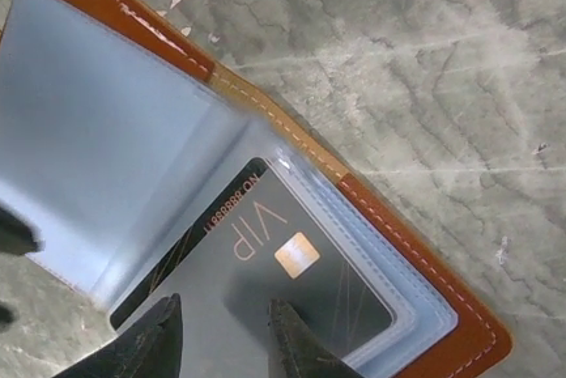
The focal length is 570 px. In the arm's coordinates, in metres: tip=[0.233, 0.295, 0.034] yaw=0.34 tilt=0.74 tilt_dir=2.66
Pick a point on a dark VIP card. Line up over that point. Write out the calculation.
Dark VIP card: at (255, 255)
Spot straight below the gripper: (246, 293)
Error right in the picture: about 0.002 m
Error up in the picture: about 0.012 m
Picture right, in the arm's axes = (cos(yaw), sin(yaw)) = (cos(0.34), sin(0.34)) = (0.943, 0.333)
Picture up, in the arm's axes = (-sin(yaw), cos(yaw)) = (-0.333, 0.943)
Move = error right * picture right + error up * picture up = 0.002 * (0.943, 0.333) + 0.012 * (-0.333, 0.943) = (-0.002, 0.012) m
Goal = tip + move = (0.233, 0.295) + (-0.002, 0.012) = (0.231, 0.307) m
Distance to move = sqrt((-0.002)^2 + 0.012^2) = 0.012 m
Lined up already (within 0.02 m)? 0.012 < 0.02, so yes
